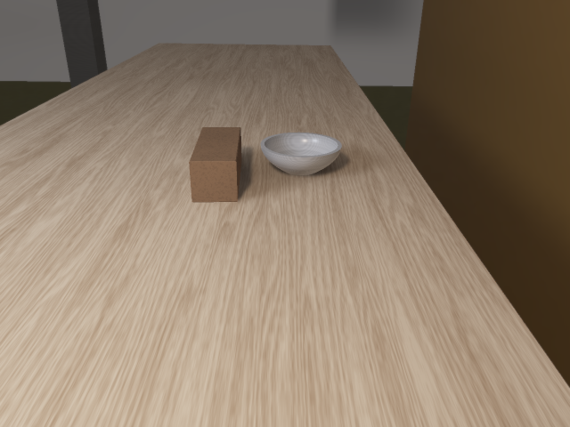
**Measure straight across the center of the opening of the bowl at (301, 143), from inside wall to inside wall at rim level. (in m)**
0.081 m.

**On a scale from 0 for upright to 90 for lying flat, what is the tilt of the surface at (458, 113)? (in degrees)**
0 degrees.

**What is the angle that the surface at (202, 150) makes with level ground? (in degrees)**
0 degrees.

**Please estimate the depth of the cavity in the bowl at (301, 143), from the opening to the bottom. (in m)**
0.024 m.

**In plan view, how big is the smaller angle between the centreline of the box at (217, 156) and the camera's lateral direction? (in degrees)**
87 degrees.

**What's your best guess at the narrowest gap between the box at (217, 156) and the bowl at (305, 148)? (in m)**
0.022 m.

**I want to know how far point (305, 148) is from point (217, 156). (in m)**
0.141 m.

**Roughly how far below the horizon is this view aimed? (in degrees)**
26 degrees.

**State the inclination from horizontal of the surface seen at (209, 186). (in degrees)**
90 degrees.

